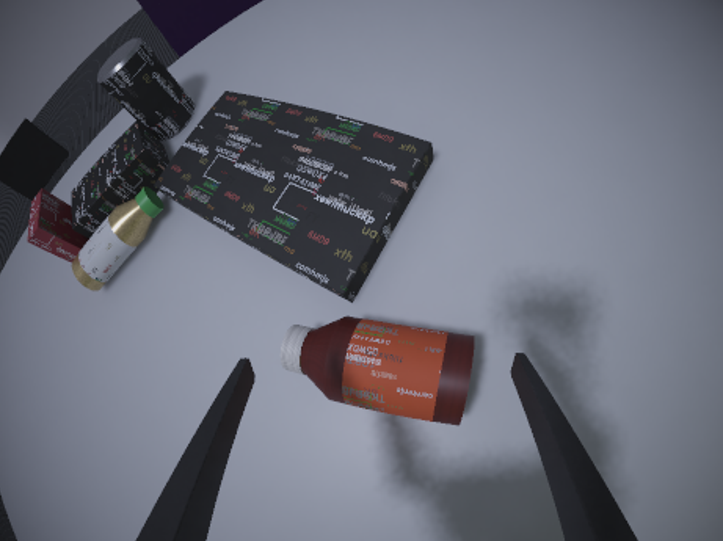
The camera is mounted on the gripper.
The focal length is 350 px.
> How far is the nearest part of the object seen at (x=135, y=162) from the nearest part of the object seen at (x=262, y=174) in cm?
~0.9cm
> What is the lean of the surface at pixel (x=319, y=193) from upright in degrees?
~90 degrees
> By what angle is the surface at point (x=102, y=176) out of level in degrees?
~0 degrees
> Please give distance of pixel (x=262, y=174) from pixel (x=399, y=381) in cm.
~19.4cm
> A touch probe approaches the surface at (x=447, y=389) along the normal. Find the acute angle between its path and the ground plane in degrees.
~77 degrees
